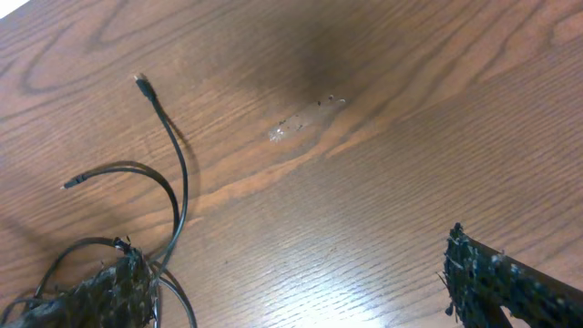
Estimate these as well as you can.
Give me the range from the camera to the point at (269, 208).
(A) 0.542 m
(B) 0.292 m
B
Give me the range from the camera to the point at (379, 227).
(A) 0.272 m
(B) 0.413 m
A
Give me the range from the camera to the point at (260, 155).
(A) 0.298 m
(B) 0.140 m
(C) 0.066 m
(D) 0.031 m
A
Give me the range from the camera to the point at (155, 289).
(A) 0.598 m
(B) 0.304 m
B
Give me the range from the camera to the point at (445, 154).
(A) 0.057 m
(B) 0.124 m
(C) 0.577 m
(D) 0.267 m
D
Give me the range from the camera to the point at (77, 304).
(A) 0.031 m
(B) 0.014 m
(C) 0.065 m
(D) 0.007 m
C
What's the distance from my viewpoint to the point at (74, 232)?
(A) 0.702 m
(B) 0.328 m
B
